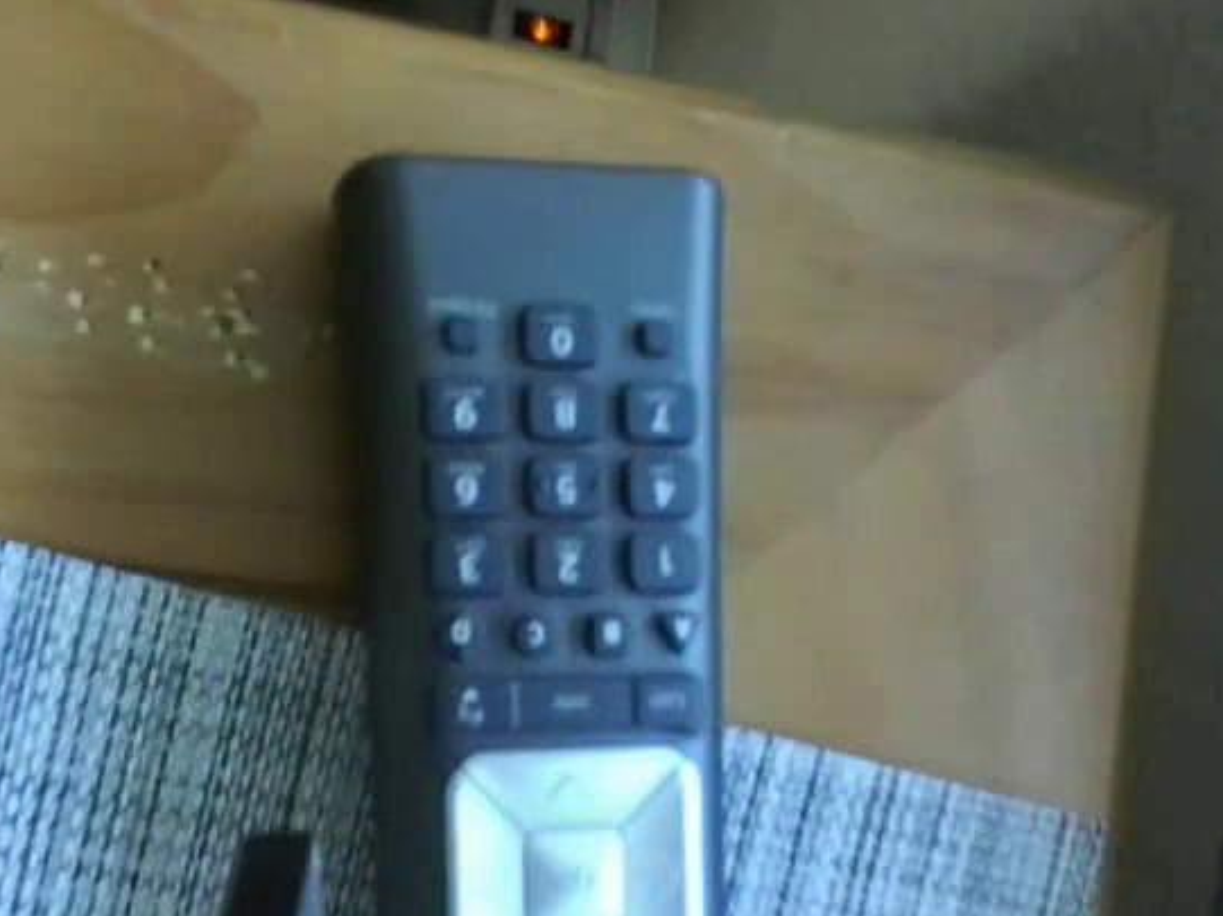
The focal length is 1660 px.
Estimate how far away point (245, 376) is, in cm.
23.4
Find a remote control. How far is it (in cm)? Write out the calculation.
Pixel: (525, 268)
Opposite edges: (372, 713), (716, 709)
Span in pixels = √((716 − 372)² + (713 − 709)²) = 344 px
Actual span ≈ 4.7 cm
Depth = focal length × actual span ÷ span in pixels = 1660 × 4.7 ÷ 344 = 22.7 cm
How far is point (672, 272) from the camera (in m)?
0.222
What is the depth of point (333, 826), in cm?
23.9
